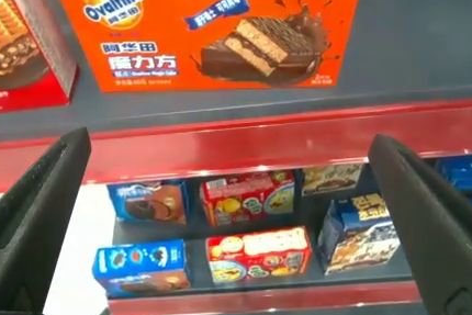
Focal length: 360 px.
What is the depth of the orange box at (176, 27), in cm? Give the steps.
Actual size ≈ 16.8 cm
Edge pixels: (74, 27), (349, 27)
Size in the image = 349 - 74 = 275 px
Distance from the camera = focal length · actual size / size in the image = 360 · 16.8 / 275 = 22.0 cm
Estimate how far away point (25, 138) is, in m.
0.262
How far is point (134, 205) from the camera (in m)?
0.601
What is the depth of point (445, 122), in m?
0.246
